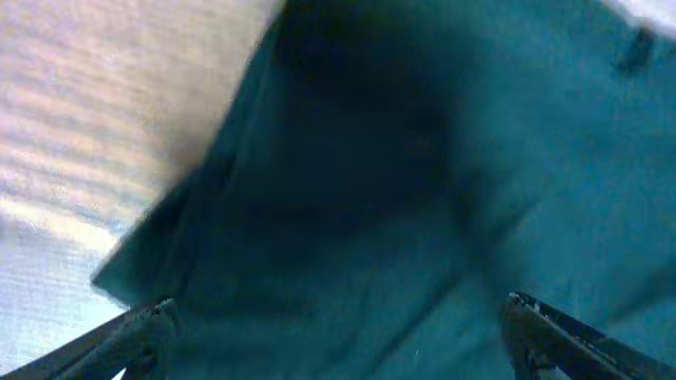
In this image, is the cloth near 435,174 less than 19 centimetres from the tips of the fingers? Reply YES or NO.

YES

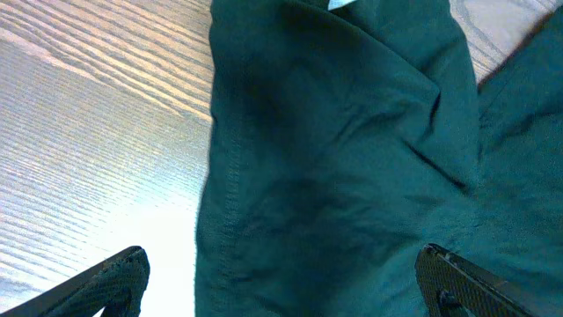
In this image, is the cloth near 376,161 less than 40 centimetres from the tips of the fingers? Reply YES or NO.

YES

